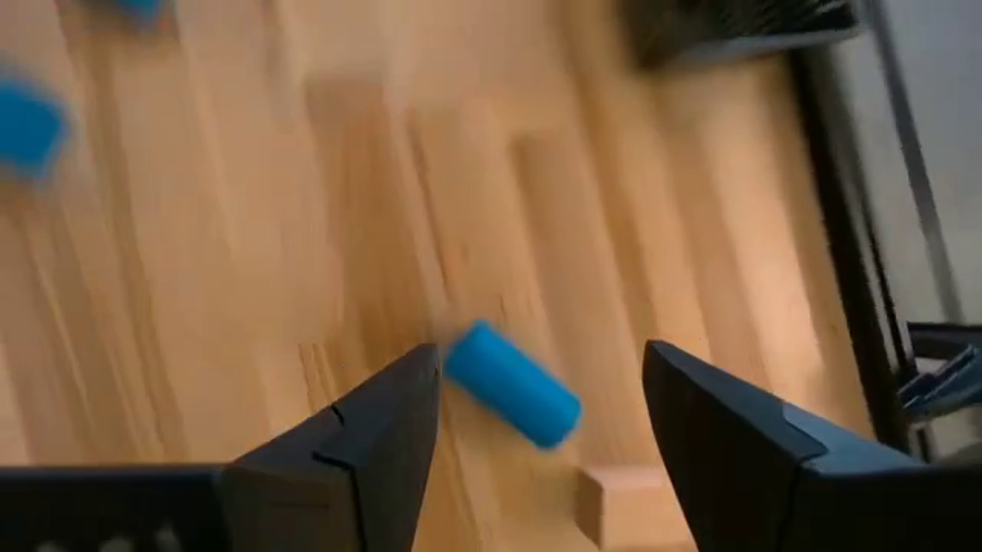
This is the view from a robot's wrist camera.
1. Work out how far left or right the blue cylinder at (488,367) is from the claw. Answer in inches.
0.6 in left, more or less.
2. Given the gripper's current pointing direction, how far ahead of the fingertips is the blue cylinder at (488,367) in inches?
About 3.9 in, forward only.
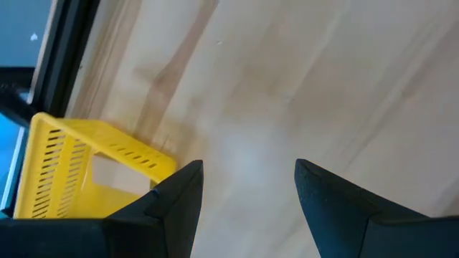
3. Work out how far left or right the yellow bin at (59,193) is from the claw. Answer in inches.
7.1 in left, more or less.
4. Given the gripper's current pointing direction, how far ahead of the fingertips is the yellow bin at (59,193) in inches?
About 3.8 in, forward only.
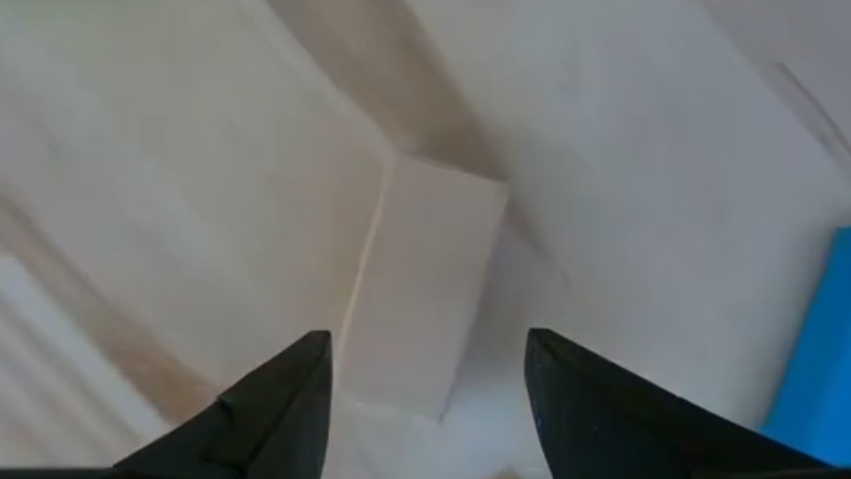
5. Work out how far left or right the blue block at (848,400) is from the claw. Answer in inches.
4.0 in right, more or less.
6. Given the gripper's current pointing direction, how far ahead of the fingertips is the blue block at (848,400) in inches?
About 0.6 in, forward only.
